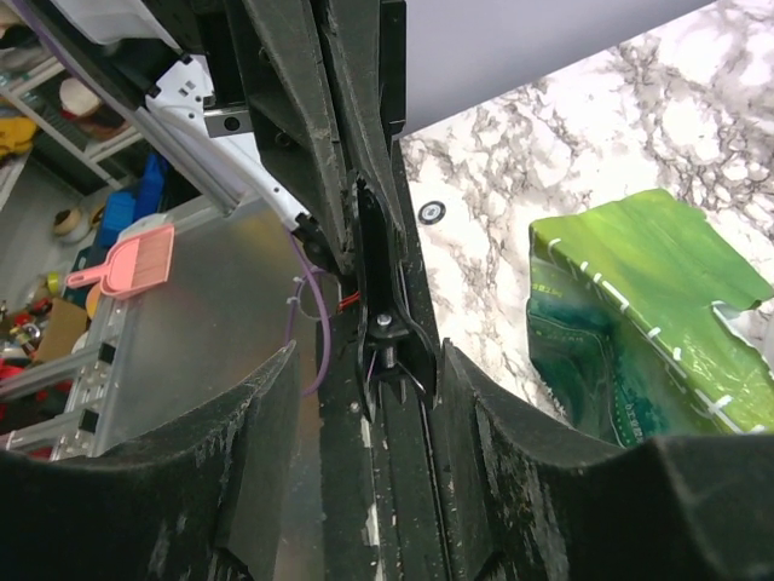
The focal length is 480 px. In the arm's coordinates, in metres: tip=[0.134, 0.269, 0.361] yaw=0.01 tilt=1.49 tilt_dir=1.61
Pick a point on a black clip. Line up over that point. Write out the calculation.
Black clip: at (396, 356)
Where the gripper would land: (374, 359)
Gap right in the picture ~ 0.006 m
Gap up in the picture ~ 0.002 m
Picture right, in the arm's axes = (cos(yaw), sin(yaw)) = (cos(0.01), sin(0.01)) = (1.000, 0.010)
Picture up, in the arm's axes = (-sin(yaw), cos(yaw)) = (-0.010, 1.000)
Move = gap right * picture right + gap up * picture up = 0.006 * (1.000, 0.010) + 0.002 * (-0.010, 1.000) = (0.006, 0.002) m
Goal = tip + move = (0.134, 0.269) + (0.006, 0.002) = (0.140, 0.271) m
Distance to move = sqrt(0.006**2 + 0.002**2) = 0.006 m
Already lined up (within 0.02 m)? 0.006 < 0.02, so yes
